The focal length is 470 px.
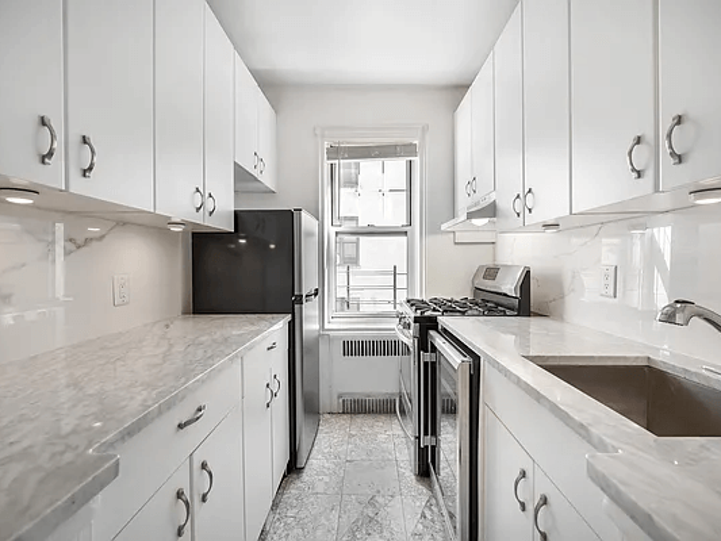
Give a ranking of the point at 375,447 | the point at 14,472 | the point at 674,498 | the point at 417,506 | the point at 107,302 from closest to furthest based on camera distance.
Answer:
1. the point at 674,498
2. the point at 14,472
3. the point at 107,302
4. the point at 417,506
5. the point at 375,447

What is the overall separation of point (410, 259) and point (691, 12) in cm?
287

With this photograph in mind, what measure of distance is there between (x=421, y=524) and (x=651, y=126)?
1.83 m

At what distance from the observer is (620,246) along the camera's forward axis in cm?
182

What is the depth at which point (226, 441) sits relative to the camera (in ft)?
4.83

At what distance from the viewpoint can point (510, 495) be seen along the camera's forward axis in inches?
53.2

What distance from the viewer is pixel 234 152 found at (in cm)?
246

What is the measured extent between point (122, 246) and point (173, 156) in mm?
525

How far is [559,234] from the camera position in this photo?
2410 millimetres

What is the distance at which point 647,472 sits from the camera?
24.0 inches

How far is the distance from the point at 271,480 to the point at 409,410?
1.00m

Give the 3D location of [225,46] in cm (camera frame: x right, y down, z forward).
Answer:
(-66, -109, 227)

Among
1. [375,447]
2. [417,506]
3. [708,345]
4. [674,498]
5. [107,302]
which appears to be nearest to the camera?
[674,498]

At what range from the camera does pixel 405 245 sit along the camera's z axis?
3.79m

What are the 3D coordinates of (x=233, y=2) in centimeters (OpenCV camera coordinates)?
(-65, -137, 239)

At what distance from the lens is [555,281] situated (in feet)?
7.96

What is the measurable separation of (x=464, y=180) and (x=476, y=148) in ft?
1.18

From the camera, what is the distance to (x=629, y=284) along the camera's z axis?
1.74 meters

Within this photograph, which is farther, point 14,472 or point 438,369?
point 438,369

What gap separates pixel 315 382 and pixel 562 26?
2318 millimetres

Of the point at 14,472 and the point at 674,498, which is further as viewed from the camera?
the point at 14,472

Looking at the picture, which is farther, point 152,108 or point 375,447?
point 375,447

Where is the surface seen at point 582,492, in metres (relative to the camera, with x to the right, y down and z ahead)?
(0.43, 0.43, 0.89)
